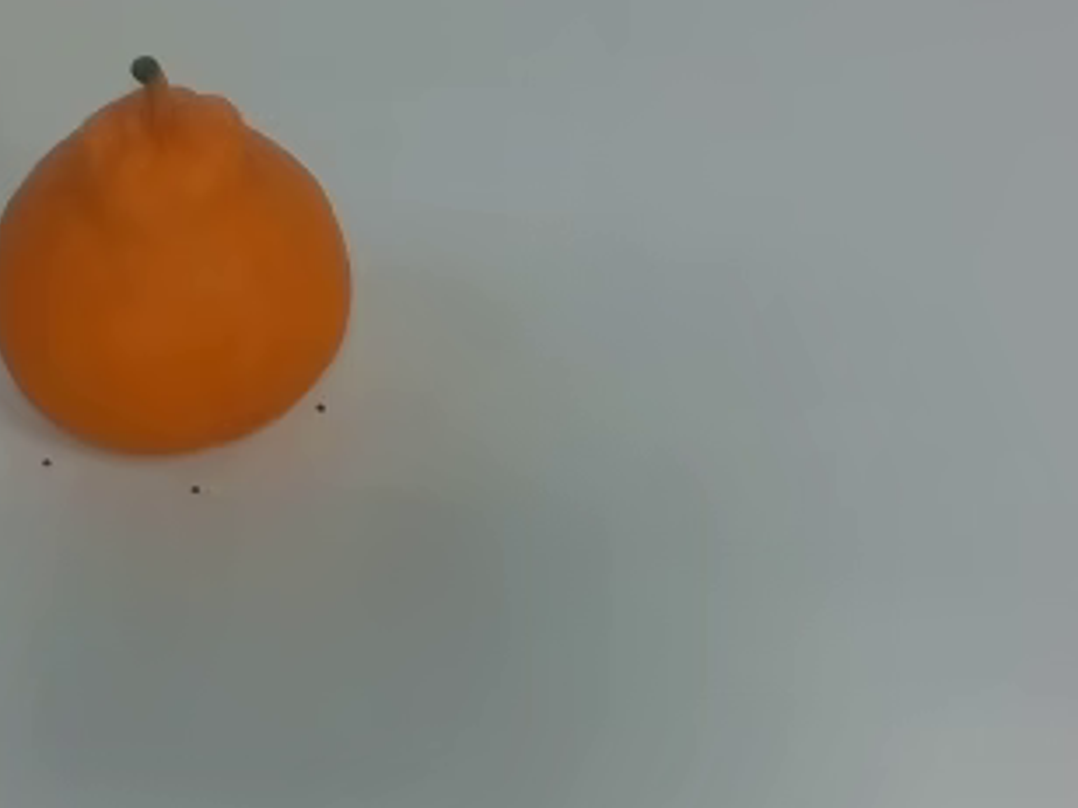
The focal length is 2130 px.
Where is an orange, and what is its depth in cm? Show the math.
Position in the image: (166, 264)
Edge pixels: (43, 412), (291, 155)
Size in pixels = sqrt((291 - 43)^2 + (412 - 155)^2) = 357 px
Real size ≈ 8.1 cm
Depth = focal length * real size / size in pixels = 2130 * 8.1 / 357 = 48.3 cm
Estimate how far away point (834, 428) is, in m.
0.506
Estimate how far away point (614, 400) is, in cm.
51.1
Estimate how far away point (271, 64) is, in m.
0.593
